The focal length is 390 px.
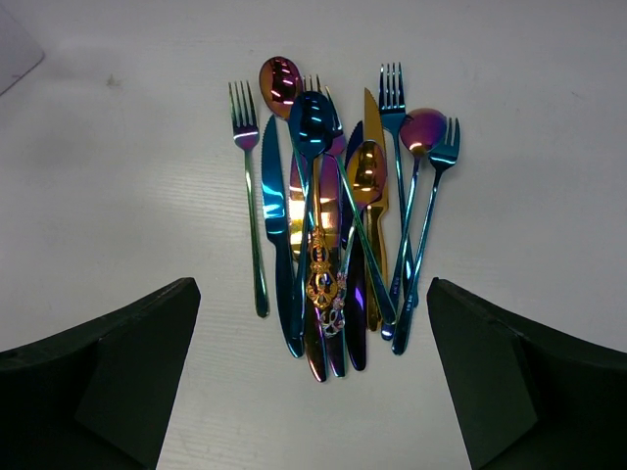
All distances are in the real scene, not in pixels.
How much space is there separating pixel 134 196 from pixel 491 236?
31.6 centimetres

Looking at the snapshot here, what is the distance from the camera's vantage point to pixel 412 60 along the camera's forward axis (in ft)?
1.168

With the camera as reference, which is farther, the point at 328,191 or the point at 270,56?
the point at 270,56

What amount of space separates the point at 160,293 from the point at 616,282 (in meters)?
0.347

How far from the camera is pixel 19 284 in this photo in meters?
0.346

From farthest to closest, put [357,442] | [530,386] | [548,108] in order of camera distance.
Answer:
1. [548,108]
2. [357,442]
3. [530,386]

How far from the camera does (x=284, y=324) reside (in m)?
0.318

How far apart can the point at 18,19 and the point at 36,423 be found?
49.5cm

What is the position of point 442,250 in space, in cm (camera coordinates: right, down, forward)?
(11.0, 1.4, 32.2)

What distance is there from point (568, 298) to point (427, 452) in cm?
16.6

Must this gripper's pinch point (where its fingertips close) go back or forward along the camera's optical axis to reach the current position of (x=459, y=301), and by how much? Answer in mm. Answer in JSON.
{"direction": "back", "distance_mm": 34}

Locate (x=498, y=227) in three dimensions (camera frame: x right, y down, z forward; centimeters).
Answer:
(15.8, -0.5, 32.2)

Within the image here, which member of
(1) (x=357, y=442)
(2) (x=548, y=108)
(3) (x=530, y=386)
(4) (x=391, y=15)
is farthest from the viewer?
(4) (x=391, y=15)

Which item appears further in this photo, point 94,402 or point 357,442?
point 357,442

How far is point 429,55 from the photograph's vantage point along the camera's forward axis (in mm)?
356

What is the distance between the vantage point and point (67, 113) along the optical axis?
1.231ft

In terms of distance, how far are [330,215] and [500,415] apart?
0.248 metres

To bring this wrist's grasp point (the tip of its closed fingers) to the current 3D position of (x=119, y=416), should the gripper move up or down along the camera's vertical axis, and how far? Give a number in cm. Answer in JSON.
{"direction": "down", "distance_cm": 2.3}

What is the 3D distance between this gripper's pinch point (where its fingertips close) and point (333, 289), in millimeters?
167

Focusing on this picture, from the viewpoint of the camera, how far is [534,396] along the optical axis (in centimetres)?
7.6

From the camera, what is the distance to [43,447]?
68 millimetres

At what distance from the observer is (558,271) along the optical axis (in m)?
0.311

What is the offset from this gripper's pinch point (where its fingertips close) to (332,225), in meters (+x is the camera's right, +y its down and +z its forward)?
(0.019, -0.027, 0.179)

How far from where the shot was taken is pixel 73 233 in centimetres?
35.1

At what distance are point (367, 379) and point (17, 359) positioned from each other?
0.895 ft

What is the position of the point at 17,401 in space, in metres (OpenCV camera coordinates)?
(-0.047, 0.027, 0.061)
